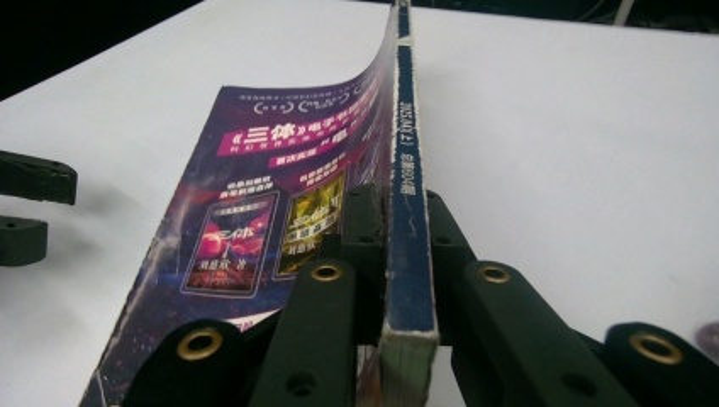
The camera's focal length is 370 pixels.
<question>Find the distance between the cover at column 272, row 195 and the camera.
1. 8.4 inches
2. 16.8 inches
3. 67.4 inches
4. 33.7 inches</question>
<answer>1</answer>
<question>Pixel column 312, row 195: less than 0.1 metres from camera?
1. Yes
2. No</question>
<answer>2</answer>
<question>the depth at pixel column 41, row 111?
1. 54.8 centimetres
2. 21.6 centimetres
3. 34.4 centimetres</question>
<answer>3</answer>
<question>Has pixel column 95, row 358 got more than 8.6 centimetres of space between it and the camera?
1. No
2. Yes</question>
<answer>2</answer>
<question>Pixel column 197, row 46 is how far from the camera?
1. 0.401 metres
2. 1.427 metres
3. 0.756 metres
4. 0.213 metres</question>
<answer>1</answer>
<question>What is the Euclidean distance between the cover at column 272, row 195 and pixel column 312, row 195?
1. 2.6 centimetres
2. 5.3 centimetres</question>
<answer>1</answer>
